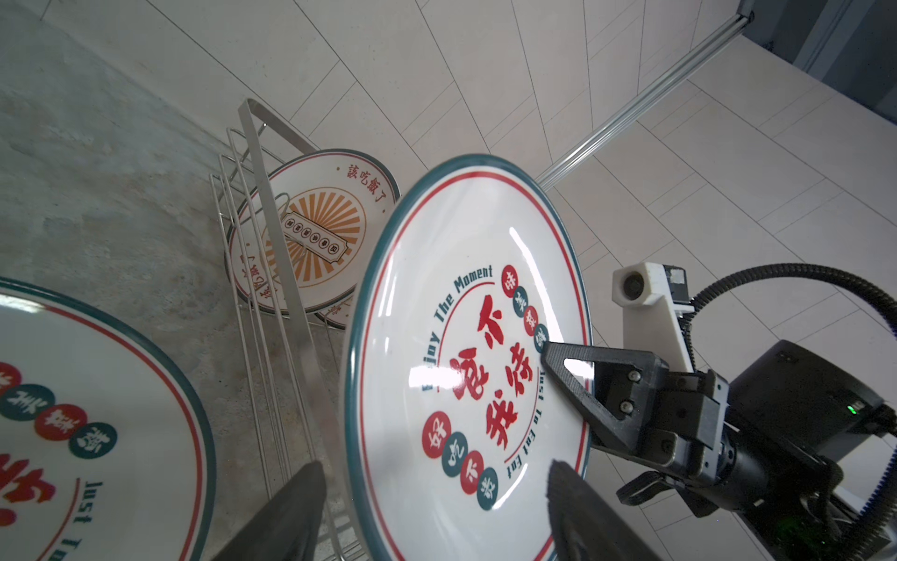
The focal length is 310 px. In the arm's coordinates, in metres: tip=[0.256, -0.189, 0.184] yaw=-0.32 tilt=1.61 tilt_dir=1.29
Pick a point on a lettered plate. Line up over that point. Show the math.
Lettered plate: at (462, 421)
Going straight down, the gripper lands at: (385, 509)
Error right in the image ≈ 0.027 m
Error up in the image ≈ 0.046 m
Image right, in the arm's axes = (cos(yaw), sin(yaw)) = (cos(-0.32), sin(-0.32)) = (0.949, -0.315)
Image up, in the arm's axes = (-sin(yaw), cos(yaw)) = (0.315, 0.949)
Move = error right * image right + error up * image up = 0.027 * (0.949, -0.315) + 0.046 * (0.315, 0.949) = (0.040, 0.035) m
New position = tip + move = (0.256, -0.189) + (0.040, 0.035) = (0.296, -0.154) m
Distance to move = sqrt(0.040^2 + 0.035^2) = 0.053 m
Lined up already (within 0.02 m)? 0.053 >= 0.02, so no
